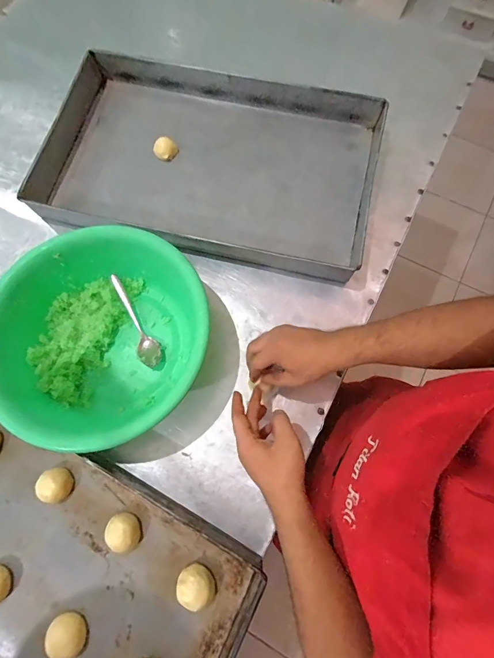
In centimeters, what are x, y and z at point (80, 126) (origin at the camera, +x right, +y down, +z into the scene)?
(-32.7, -40.0, 65.7)

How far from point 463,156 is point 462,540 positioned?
6.362 feet

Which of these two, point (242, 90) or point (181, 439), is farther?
point (242, 90)

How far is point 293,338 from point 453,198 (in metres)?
1.591

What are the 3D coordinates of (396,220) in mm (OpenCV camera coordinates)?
(280, -204, 625)

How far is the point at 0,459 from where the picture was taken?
1.687ft

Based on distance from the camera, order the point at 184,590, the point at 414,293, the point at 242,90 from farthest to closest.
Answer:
the point at 414,293
the point at 242,90
the point at 184,590

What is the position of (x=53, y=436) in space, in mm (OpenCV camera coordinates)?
(-247, 137, 427)

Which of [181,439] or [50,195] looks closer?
[181,439]

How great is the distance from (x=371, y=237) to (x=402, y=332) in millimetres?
263

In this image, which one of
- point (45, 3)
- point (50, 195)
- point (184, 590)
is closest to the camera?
point (184, 590)

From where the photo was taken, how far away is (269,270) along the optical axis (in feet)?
1.952

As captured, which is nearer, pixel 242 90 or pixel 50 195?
pixel 50 195

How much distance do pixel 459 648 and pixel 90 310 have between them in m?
0.563

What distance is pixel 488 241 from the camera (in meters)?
1.541

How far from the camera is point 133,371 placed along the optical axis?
0.547 meters

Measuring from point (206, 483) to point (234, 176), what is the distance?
53.7 centimetres

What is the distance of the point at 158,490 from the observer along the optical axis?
19.64 inches

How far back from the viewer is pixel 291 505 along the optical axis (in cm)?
36.8

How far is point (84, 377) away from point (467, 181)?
6.153ft

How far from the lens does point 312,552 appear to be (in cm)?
34.7

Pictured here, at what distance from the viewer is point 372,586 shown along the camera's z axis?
0.289m

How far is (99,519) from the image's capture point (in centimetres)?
48.6
